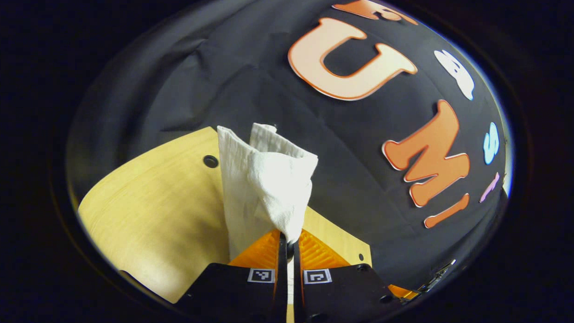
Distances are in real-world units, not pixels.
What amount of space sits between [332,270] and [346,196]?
0.53 m

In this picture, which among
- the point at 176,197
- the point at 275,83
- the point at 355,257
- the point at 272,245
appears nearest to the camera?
the point at 272,245

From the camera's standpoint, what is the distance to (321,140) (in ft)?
1.48

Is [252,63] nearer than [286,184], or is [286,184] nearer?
[286,184]

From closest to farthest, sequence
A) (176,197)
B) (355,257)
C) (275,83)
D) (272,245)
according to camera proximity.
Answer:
1. (272,245)
2. (176,197)
3. (275,83)
4. (355,257)

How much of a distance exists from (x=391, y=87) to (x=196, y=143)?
27.17 inches

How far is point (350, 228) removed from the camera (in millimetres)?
650

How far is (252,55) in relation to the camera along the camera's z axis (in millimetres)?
351

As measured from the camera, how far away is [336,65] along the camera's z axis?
31.0cm

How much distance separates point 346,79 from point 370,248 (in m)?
1.06

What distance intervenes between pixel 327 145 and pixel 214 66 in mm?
493

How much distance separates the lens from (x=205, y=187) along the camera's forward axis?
40.3 cm

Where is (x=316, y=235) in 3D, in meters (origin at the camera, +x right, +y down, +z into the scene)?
(0.126, 0.357, 0.553)

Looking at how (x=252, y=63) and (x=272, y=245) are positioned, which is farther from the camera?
(x=252, y=63)

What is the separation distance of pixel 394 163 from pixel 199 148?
2.265 ft

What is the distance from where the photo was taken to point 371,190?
473mm

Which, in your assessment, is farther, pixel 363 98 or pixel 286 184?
pixel 363 98

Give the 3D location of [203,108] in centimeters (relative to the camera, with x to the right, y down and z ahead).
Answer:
(-32.4, -23.4, 47.7)

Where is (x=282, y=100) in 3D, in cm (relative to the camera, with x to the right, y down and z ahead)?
(-1.3, -21.2, 41.7)

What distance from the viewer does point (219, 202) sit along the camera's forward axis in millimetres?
397

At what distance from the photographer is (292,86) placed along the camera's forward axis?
384 mm

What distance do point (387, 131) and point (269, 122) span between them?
374mm

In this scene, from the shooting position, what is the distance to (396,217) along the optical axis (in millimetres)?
502
